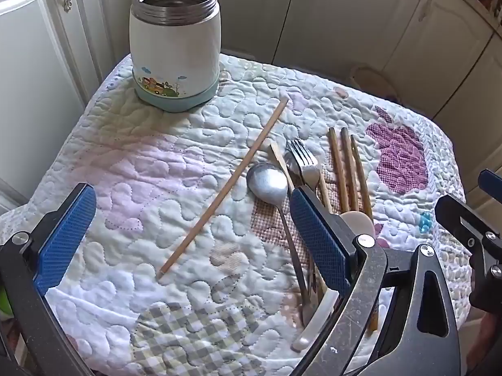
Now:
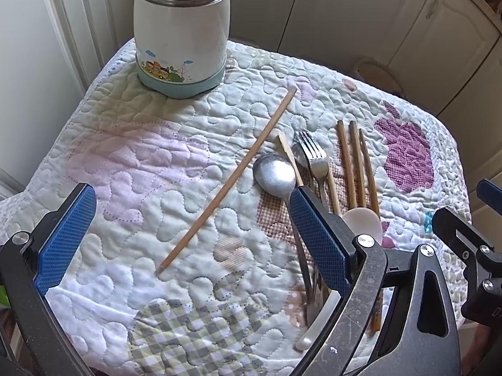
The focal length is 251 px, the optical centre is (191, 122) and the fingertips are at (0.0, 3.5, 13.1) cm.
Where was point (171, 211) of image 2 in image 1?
[170, 219]
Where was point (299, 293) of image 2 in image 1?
[294, 294]
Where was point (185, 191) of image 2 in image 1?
[182, 200]
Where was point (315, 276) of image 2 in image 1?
[310, 278]
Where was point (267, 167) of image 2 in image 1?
[261, 176]
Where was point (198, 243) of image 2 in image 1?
[195, 249]
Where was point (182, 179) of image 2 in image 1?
[179, 189]
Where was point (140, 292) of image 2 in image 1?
[141, 296]
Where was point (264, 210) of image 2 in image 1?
[258, 216]
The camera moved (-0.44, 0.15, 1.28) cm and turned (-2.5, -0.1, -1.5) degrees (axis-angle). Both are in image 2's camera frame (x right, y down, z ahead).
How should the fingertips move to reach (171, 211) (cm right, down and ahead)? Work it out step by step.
In image 1: (170, 219)
Lens distortion: small
With the camera's turn undone = (170, 219) rotated by (2.5, 0.1, 1.5) degrees = (168, 206)
Shift in y = 206 - 211 = -5 px, too small to triangulate
Depth by eye ~ 20.3 cm
Right of the camera ~ -1.7 cm
Down from the camera ~ 7.5 cm
From the fingertips = (right, down, depth) - fingertips = (-1.7, 7.5, 20.3) - (0.0, 3.5, 13.1) = (-1.7, 4.0, 7.2) cm
Would closing now pinch that exact spot? no
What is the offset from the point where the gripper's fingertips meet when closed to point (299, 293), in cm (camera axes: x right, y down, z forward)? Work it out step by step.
In image 1: (294, 294)
Lens distortion: too large to triangulate
Depth by eye ~ 16.2 cm
Right of the camera ~ 9.1 cm
Down from the camera ~ 14.4 cm
From the fingertips = (right, down, depth) - fingertips = (9.1, 14.4, 16.2) - (0.0, 3.5, 13.1) = (9.1, 10.9, 3.1) cm
Would closing now pinch that exact spot? no
